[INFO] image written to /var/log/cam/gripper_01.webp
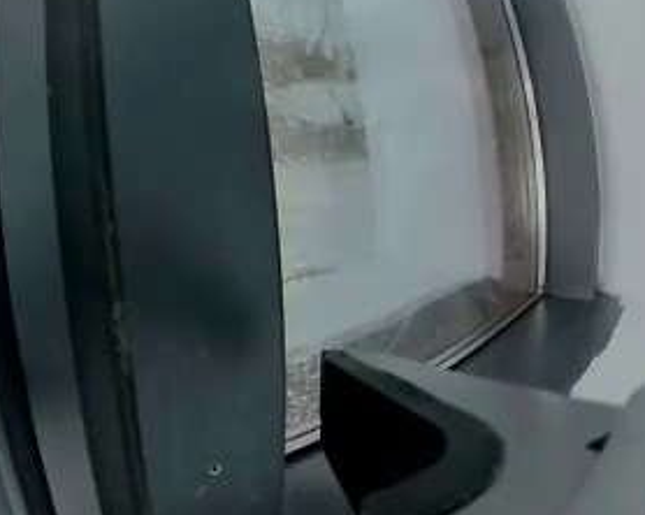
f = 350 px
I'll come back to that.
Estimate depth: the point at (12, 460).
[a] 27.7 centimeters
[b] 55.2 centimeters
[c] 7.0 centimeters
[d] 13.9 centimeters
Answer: c
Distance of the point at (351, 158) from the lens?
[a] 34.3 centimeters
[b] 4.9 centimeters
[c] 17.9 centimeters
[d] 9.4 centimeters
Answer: a
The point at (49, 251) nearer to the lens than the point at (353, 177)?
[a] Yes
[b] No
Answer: a
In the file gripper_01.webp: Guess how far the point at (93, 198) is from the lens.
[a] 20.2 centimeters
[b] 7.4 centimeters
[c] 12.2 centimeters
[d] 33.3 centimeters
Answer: b
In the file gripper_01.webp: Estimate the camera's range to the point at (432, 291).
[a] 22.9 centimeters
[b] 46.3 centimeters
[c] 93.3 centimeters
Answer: b
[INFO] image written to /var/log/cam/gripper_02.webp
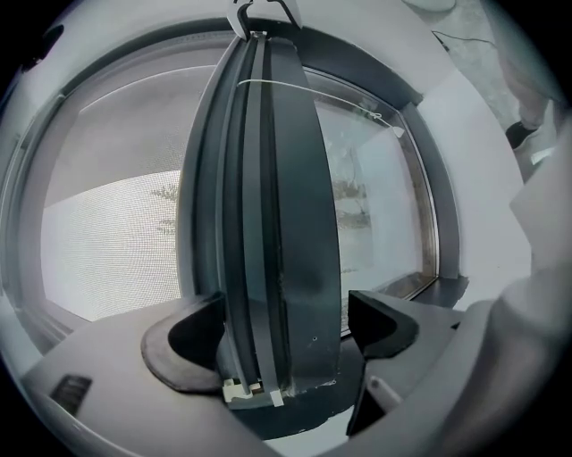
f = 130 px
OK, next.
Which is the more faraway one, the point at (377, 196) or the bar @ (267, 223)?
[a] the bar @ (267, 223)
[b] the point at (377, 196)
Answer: b
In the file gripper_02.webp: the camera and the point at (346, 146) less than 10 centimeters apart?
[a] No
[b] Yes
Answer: a
